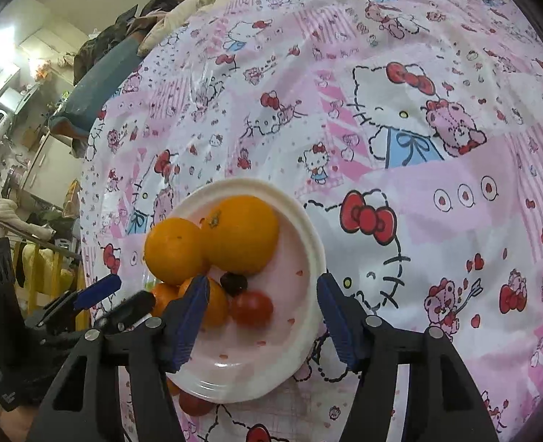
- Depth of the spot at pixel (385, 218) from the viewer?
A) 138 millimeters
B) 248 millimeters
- A
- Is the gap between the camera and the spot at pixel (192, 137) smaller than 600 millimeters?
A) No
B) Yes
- B
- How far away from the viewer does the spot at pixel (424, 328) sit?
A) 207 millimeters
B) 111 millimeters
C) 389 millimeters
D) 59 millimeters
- B
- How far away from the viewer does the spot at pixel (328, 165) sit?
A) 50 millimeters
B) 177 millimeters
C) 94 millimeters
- B
